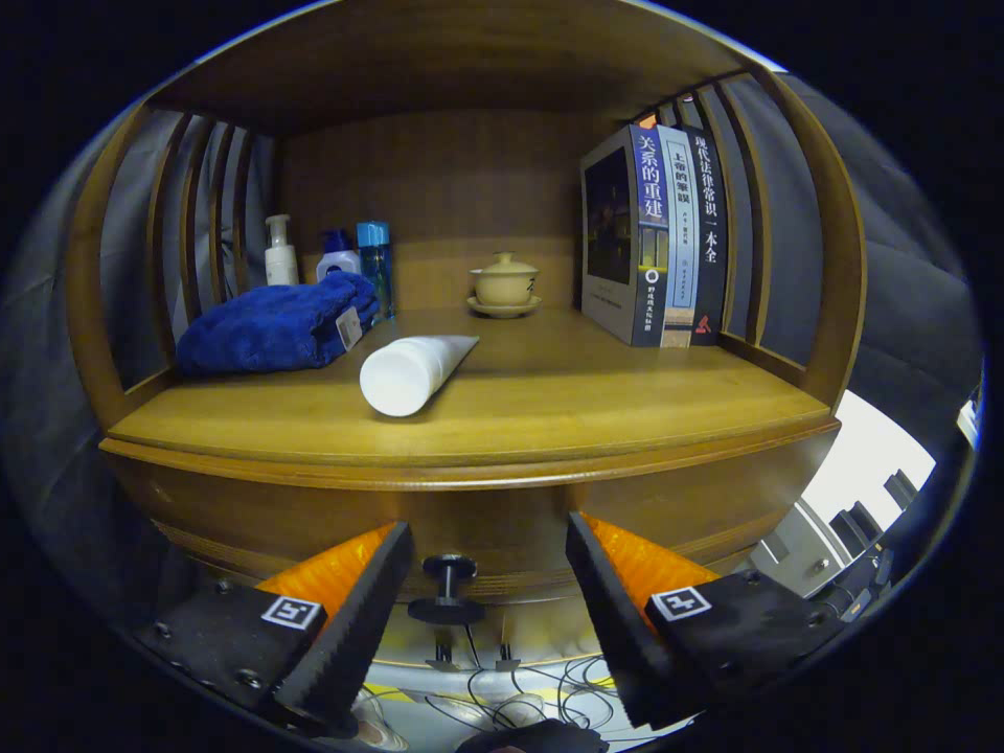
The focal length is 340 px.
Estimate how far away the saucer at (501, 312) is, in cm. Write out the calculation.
True size ≈ 8.3 cm
Edge pixels: (471, 307), (538, 306)
Size in the image = √((538 - 471)² + (307 - 306)²) = 67 px
Depth = focal length × true size / size in the image = 340 × 8.3 / 67 = 42.1 cm
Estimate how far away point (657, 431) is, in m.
0.156
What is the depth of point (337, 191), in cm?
39.9
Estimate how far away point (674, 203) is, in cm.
22.8
